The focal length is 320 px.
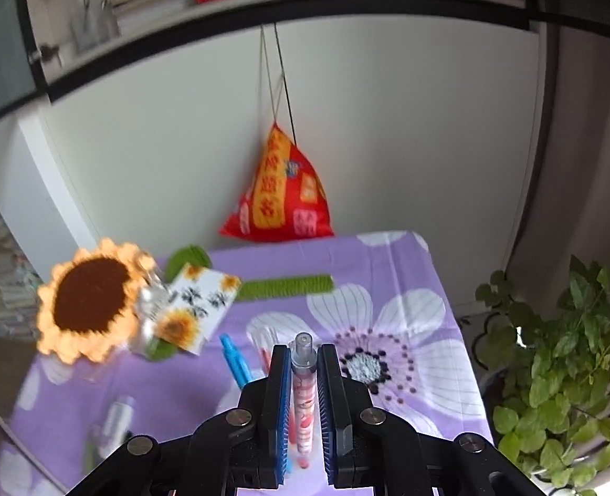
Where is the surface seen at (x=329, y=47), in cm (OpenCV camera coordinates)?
(4.1, -34.1, 47.3)

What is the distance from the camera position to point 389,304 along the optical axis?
13.99 inches

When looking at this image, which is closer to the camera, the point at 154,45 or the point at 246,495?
the point at 246,495

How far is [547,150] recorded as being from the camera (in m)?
0.589

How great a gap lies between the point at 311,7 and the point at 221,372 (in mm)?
561

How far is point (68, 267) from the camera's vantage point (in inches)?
15.84

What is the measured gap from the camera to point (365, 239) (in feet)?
1.483

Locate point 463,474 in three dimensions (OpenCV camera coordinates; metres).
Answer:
(0.034, 0.047, 0.049)

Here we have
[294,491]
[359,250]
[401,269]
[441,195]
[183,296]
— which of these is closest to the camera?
[294,491]

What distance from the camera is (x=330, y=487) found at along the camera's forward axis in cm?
21.1

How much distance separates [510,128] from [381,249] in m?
0.432

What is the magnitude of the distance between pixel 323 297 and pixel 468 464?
32.9 cm

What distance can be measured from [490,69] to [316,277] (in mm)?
519

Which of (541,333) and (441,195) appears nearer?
(541,333)

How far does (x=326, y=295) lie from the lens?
38.1 cm

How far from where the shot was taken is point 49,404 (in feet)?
0.936

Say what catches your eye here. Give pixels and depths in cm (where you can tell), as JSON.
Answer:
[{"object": "pink patterned pen", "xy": [304, 400], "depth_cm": 12.2}, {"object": "leafy plant", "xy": [594, 358]}]

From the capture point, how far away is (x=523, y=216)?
729mm
